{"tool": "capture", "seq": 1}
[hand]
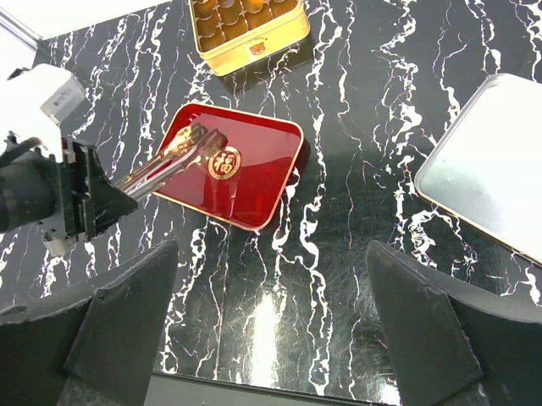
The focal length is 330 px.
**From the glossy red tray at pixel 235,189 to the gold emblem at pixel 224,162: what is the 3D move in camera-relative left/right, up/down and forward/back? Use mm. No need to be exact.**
Left 20 mm; up 43 mm; forward 21 mm.

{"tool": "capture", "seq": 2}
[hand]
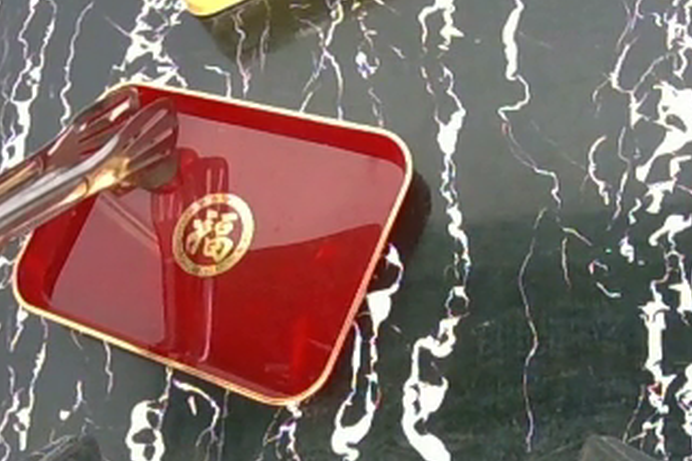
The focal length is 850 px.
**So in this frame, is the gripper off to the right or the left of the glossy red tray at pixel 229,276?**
Right.

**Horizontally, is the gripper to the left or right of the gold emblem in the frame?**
Right.

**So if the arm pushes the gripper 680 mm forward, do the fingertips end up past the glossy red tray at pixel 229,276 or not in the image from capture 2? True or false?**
True.

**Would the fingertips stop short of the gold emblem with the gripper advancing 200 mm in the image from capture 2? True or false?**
True.

